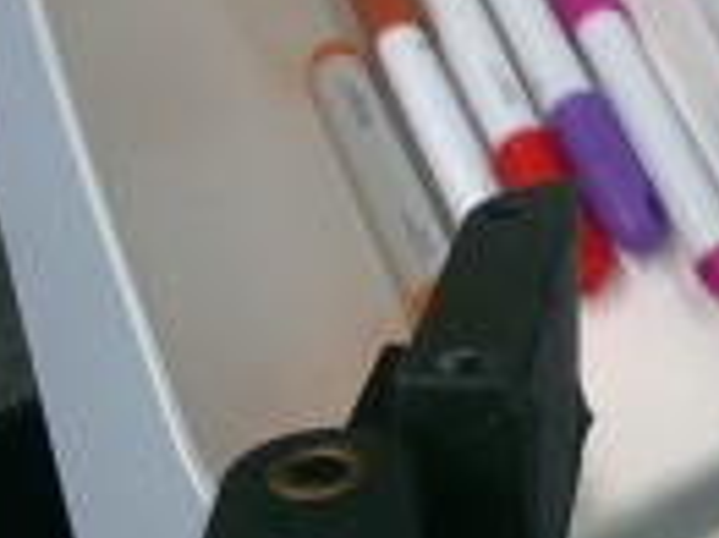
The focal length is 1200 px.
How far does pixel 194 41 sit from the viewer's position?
0.896ft

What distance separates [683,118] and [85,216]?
6.89 inches

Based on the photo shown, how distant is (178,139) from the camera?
0.22 metres

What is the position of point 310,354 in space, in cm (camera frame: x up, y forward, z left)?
(-1.5, 22.8, 0.8)

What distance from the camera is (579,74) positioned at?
314 mm

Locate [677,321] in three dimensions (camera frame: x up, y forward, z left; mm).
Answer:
(-13, 292, -79)

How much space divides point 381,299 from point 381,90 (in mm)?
72

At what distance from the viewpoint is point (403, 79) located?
0.33 meters

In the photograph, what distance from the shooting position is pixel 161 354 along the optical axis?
165 mm

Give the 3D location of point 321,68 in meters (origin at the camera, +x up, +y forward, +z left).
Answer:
(0.055, 0.338, 0.009)

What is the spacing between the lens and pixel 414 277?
30.4 centimetres

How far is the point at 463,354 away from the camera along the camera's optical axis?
78 mm

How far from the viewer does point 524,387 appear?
0.244 ft

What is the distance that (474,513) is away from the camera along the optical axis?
0.08 metres

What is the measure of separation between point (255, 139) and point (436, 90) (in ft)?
0.21
